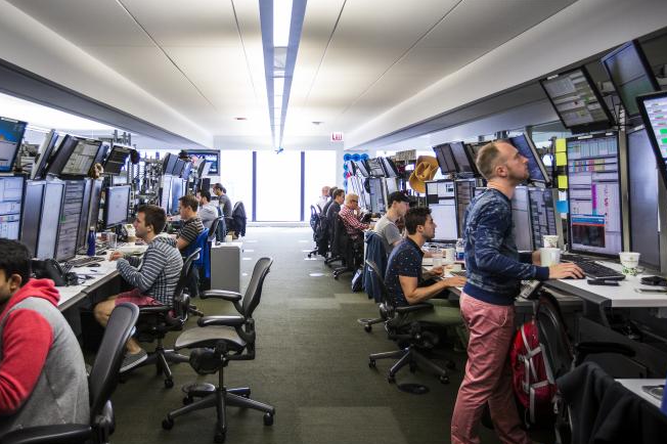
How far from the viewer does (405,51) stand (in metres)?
5.37

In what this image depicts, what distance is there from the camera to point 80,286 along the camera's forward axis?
302 centimetres

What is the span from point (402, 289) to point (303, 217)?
44.0ft

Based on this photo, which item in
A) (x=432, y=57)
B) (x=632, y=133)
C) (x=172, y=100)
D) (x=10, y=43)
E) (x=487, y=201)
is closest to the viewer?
(x=487, y=201)

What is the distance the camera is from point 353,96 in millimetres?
8347

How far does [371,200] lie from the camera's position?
9638mm

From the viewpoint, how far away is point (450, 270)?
12.7 ft

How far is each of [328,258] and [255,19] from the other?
5.53 meters

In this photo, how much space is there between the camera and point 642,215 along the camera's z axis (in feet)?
10.0

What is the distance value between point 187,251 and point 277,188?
1264 cm

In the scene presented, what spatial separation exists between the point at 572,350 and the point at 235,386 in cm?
213

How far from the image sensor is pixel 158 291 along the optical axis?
11.3 ft

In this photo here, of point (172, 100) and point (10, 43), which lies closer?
point (10, 43)

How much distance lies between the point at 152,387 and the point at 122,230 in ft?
7.75

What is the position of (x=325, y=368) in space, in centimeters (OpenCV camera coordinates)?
(-7, 109, 395)

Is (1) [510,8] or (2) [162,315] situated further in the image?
(1) [510,8]

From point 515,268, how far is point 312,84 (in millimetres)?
5428

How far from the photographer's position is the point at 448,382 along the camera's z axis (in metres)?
3.72

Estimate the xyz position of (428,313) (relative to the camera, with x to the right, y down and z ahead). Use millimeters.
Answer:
(633, 620, 3669)

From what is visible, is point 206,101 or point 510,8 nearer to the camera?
point 510,8

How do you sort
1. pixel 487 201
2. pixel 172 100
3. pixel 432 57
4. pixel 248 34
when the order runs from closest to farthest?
pixel 487 201
pixel 248 34
pixel 432 57
pixel 172 100

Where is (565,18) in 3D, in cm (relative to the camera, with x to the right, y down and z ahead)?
(177, -157, 411)

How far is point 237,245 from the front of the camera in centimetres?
639
